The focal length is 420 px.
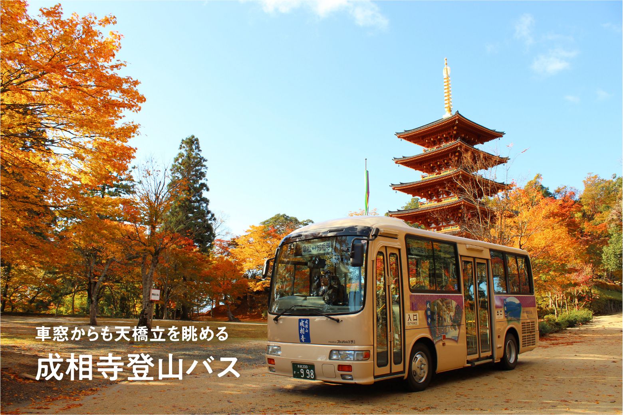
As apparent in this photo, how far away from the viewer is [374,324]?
671cm

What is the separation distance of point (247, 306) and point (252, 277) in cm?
719

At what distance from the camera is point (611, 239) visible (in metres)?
33.7

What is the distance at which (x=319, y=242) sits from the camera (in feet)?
24.6

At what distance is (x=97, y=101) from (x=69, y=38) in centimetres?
136

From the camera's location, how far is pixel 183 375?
32.0ft

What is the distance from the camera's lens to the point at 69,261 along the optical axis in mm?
11352

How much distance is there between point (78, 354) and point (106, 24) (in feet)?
29.3

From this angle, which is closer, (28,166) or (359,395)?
(359,395)

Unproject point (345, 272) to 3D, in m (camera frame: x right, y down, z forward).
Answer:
(0.55, 1.07, 6.95)

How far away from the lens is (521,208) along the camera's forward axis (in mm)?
23484

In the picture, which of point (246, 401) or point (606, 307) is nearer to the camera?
point (246, 401)

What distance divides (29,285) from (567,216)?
47189 millimetres

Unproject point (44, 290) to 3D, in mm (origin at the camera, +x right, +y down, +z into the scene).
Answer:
(-21013, 6532, 33375)

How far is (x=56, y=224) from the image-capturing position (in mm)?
12227

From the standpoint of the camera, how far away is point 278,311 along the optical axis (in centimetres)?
757

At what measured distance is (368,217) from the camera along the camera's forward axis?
7656mm

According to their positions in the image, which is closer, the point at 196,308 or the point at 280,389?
the point at 280,389

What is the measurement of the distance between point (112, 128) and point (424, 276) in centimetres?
746

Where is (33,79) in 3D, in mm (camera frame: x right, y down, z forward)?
(-5338, -2456, 8125)

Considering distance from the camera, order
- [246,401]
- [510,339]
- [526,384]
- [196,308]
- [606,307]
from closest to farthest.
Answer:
1. [246,401]
2. [526,384]
3. [510,339]
4. [606,307]
5. [196,308]

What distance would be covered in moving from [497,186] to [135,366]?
1942 cm

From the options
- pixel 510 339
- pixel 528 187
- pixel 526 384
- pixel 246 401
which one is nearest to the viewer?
pixel 246 401
